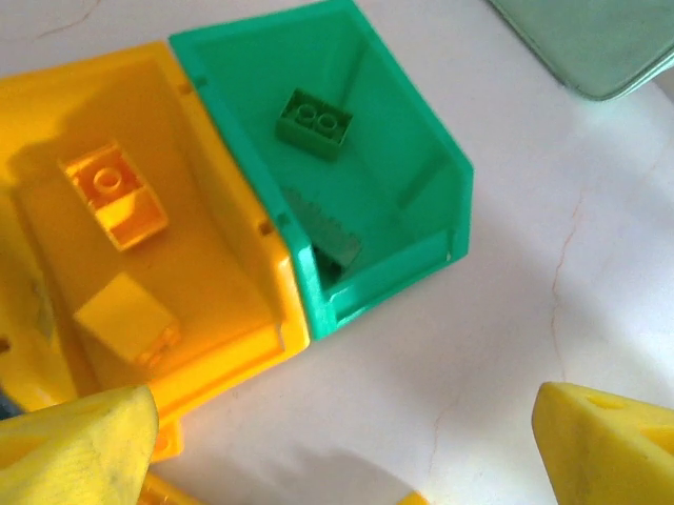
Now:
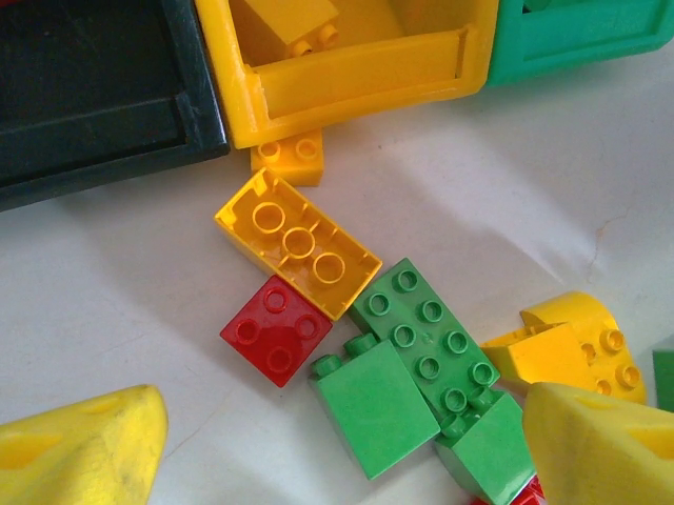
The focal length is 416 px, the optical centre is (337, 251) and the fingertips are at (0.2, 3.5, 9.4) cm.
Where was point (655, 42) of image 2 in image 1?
[453, 259]
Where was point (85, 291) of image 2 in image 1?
out of view
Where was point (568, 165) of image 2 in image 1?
[404, 366]
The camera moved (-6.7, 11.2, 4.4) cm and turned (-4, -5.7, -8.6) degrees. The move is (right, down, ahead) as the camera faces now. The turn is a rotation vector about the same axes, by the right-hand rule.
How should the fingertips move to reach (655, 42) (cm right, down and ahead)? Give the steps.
Same point in image 1: (453, 259)
Lens distortion: small
Without the rotation = (453, 259) rotated by (4, 5.7, 8.6) degrees = (498, 251)
Disparity in y = 251 - 42 = 209 px
Pixels from centre = 251 - 251 = 0 px
Depth = (focal length × move down - pixels from centre × move ahead) / disparity = (416 × 11.2 - 0 × 4.4) / 209 = (4659.2 - 0) / 209 = 4659.2 / 209 = 22.3 cm
Right of the camera ≈ 17.3 cm
Down from the camera ≈ -11.4 cm
From the fingertips = (right, down, depth) - fingertips = (17.3, -11.4, 22.3) - (0.2, 3.5, 9.4) = (17.1, -14.9, 12.9) cm
Between the fingers? no
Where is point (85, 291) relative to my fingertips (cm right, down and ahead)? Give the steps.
Same point in image 1: out of view, so can't triangulate
Estimated depth ≈ 16.9 cm
Right of the camera ≈ -10.4 cm
Down from the camera ≈ 1.7 cm
From the fingertips = (right, down, depth) - fingertips = (-10.4, 1.7, 16.9) - (0.2, 3.5, 9.4) = (-10.6, -1.8, 7.5) cm
Between the fingers? no
